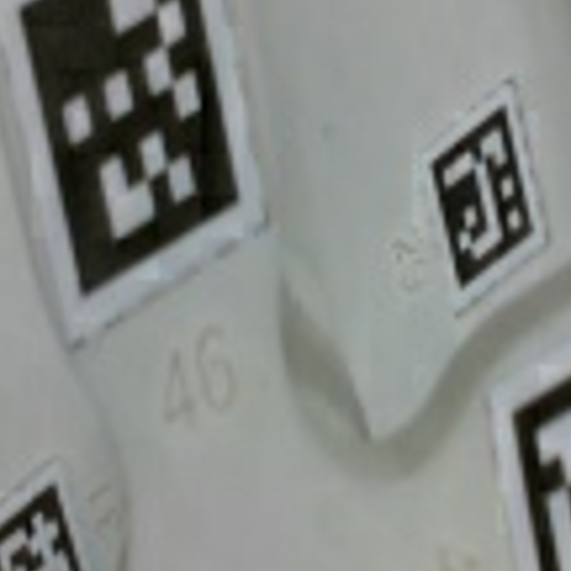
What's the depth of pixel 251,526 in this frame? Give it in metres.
Pixel 251,526 sits about 0.103 metres away.
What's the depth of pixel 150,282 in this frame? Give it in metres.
Pixel 150,282 sits about 0.099 metres away.
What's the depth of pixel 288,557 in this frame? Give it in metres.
Pixel 288,557 sits about 0.103 metres away.
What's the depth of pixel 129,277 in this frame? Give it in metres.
Pixel 129,277 sits about 0.099 metres away.
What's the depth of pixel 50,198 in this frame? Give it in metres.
Pixel 50,198 sits about 0.098 metres away.
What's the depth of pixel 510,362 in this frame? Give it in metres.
Pixel 510,362 sits about 0.102 metres away.
